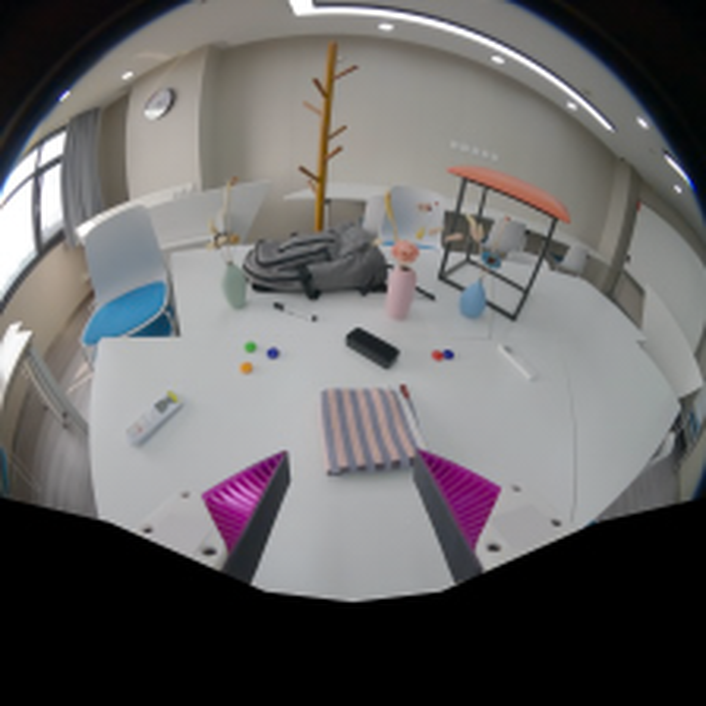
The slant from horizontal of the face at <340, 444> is 6 degrees.
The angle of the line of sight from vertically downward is 46 degrees.
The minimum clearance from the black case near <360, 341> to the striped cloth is 77 mm.
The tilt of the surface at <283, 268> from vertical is 55 degrees.
